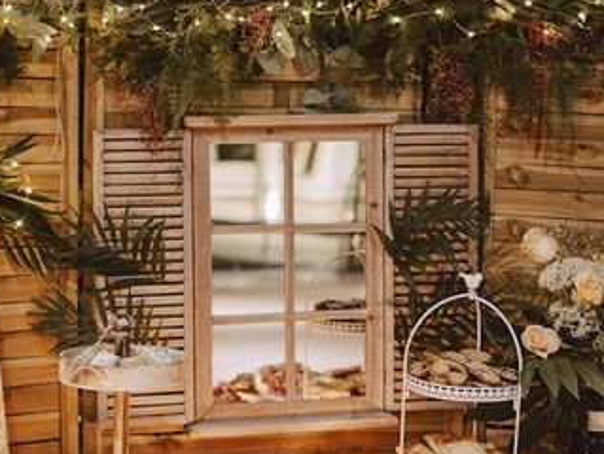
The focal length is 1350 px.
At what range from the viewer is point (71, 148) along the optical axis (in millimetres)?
4389

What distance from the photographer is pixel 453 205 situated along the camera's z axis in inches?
180

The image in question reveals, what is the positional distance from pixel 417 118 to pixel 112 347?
1462 millimetres

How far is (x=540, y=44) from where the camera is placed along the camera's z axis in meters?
4.54

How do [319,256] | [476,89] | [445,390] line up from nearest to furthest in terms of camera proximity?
[445,390] → [476,89] → [319,256]

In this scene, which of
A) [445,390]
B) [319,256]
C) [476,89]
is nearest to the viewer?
[445,390]

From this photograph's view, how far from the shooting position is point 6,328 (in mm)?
4364

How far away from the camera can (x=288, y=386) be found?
4643 millimetres

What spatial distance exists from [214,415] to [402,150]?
1100mm

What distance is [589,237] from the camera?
476cm

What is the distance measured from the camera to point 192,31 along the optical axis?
421cm

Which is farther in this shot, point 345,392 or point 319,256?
point 319,256

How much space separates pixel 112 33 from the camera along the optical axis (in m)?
4.22

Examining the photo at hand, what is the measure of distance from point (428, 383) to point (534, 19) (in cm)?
134

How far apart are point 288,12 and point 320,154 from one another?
784cm

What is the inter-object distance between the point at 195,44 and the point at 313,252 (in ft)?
25.6

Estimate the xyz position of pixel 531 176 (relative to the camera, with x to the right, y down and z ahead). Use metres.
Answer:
(0.80, -0.18, 4.74)

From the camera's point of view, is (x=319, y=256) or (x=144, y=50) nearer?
(x=144, y=50)

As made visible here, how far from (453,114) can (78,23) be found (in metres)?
1.31

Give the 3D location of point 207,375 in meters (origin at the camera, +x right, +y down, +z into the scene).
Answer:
(-0.32, 0.50, 4.53)

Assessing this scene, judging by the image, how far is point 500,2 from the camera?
14.6 ft

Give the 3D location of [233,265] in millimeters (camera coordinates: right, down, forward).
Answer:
(-590, 336, 11642)
